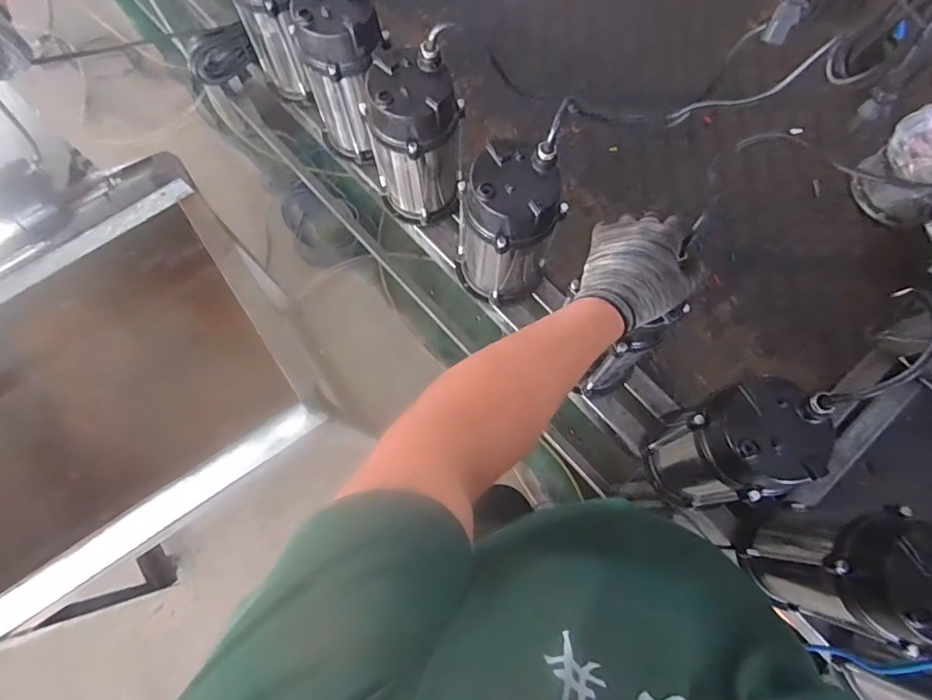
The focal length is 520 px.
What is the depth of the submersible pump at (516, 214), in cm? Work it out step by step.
Endpoints: (572, 99), (492, 303)
Actual size ~ 30.4 cm
Apparent size = sqrt((572 - 492)**2 + (303 - 99)**2) = 219 px
Distance from the camera = focal length * actual size / apparent size = 520 * 30.4 / 219 = 72.2 cm
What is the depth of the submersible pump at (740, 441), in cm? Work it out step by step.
Endpoints: (653, 486), (828, 414)
Actual size ~ 23.8 cm
Apparent size = sqrt((828 - 653)**2 + (486 - 414)**2) = 189 px
Distance from the camera = focal length * actual size / apparent size = 520 * 23.8 / 189 = 65.5 cm
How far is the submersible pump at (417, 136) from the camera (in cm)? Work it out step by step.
Endpoints: (398, 49), (429, 223)
Actual size ~ 26.6 cm
Apparent size = sqrt((429 - 398)**2 + (223 - 49)**2) = 177 px
Distance from the camera = focal length * actual size / apparent size = 520 * 26.6 / 177 = 78.1 cm
